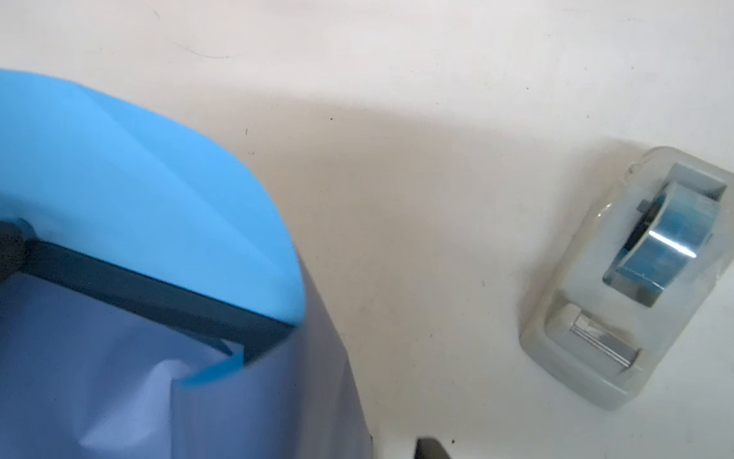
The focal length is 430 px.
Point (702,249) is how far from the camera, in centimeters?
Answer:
Approximately 20.9 cm.
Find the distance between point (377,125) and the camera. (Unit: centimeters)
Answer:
It's 31.9 cm away.
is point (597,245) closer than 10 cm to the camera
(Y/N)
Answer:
N
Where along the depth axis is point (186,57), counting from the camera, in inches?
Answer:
Somewhere near 14.7 in.
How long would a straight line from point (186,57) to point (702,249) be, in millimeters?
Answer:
I get 388 mm.
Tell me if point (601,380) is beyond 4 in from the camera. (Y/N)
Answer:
Y
